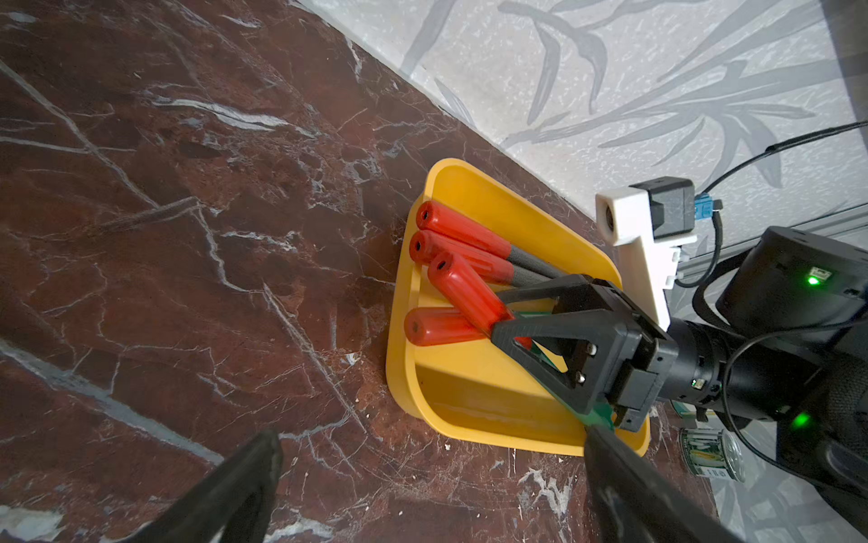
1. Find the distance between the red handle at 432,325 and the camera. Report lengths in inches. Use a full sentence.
The red handle at 432,325 sits 8.2 in from the camera.
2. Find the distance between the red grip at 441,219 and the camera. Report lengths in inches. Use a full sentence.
The red grip at 441,219 sits 9.6 in from the camera.
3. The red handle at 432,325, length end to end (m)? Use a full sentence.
Judging from the image, the red handle at 432,325 is about 0.051 m long.
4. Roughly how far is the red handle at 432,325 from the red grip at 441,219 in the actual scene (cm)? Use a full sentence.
A string stretched from the red handle at 432,325 to the red grip at 441,219 would measure 8.1 cm.
